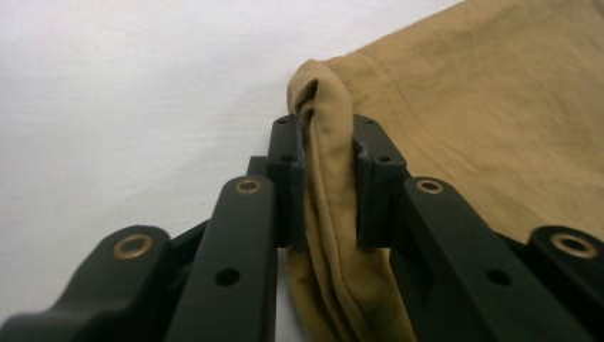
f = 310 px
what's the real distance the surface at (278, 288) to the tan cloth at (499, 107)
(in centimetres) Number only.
10.0
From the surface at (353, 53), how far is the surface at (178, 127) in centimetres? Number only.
6.9
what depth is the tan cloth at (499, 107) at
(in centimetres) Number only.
11.2
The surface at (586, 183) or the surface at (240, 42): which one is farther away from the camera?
surface at (240, 42)
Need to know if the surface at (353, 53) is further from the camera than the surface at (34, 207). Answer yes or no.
Yes
